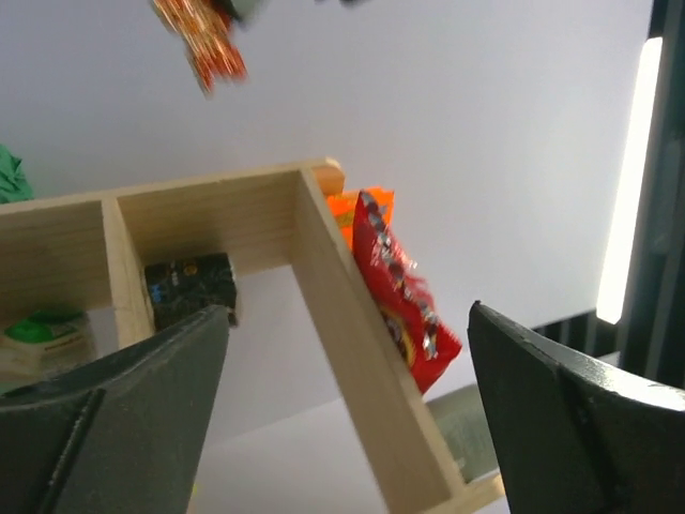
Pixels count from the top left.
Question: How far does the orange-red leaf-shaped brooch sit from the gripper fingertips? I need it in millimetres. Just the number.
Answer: 107

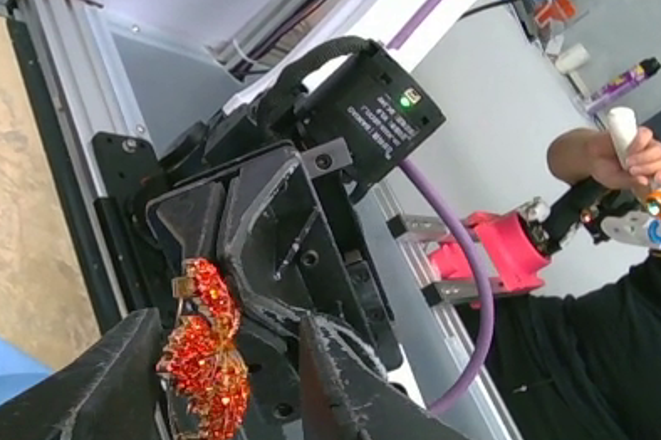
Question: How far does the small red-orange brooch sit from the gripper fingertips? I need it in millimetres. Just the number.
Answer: 11

